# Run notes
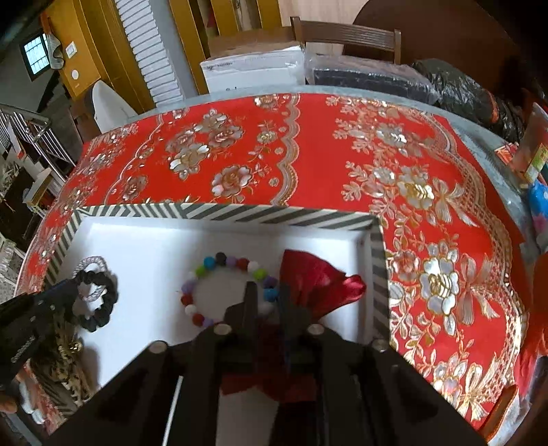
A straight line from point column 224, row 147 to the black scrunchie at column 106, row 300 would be 22 cm long.
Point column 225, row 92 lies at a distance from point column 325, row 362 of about 51 cm.
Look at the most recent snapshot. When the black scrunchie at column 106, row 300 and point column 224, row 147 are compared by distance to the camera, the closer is the black scrunchie at column 106, row 300.
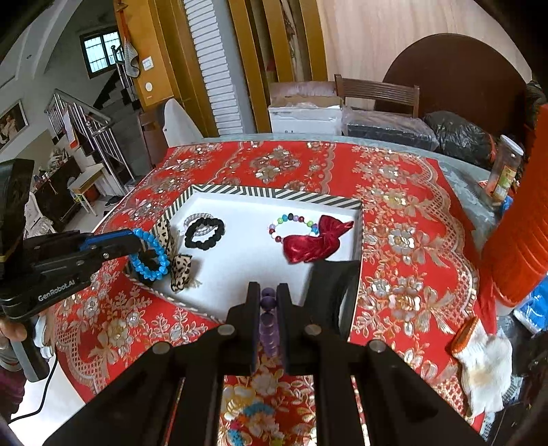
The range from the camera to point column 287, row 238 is 29 cm.
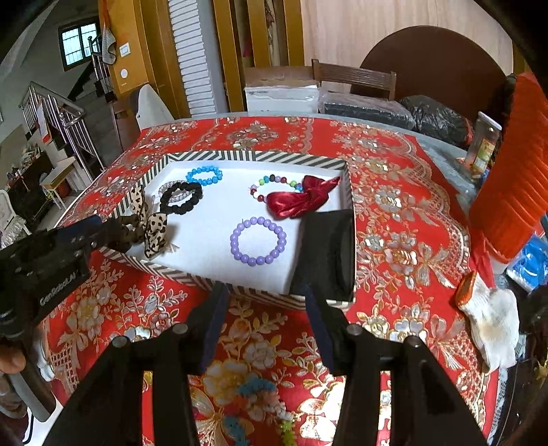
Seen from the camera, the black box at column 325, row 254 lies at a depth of 19 cm.
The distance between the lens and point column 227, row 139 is 46 cm.
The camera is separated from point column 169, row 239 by 26 cm.
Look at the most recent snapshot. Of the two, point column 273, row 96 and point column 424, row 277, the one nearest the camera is point column 424, row 277.
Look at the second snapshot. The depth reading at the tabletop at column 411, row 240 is 27 cm.
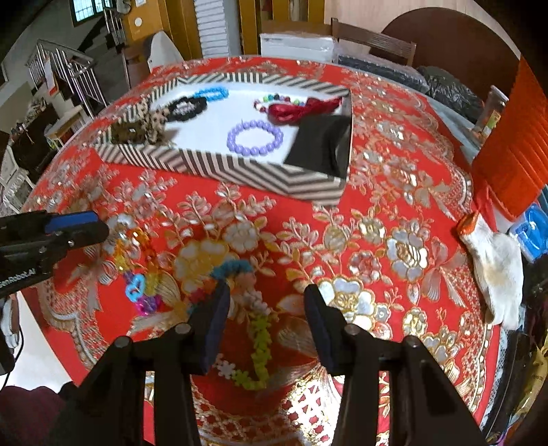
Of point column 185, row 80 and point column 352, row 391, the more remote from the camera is point column 185, row 80.
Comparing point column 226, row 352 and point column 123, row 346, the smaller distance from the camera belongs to point column 123, row 346.
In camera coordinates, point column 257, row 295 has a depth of 14 cm.
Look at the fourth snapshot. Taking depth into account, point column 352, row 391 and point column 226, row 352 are 10 cm apart.
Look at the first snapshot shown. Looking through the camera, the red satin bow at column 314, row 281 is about 13 cm away.
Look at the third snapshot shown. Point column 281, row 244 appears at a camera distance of 24 cm.
